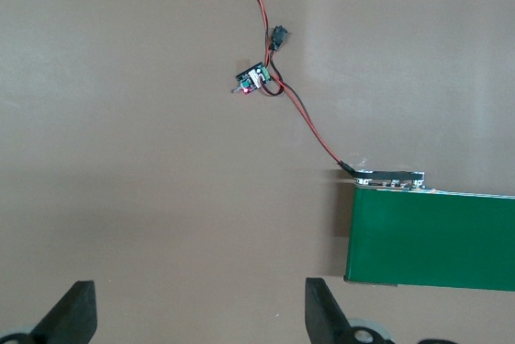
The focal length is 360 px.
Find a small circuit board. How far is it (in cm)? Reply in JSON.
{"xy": [250, 80], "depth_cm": 58.9}
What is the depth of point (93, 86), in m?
0.60
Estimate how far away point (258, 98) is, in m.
0.60
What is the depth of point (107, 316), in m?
0.64
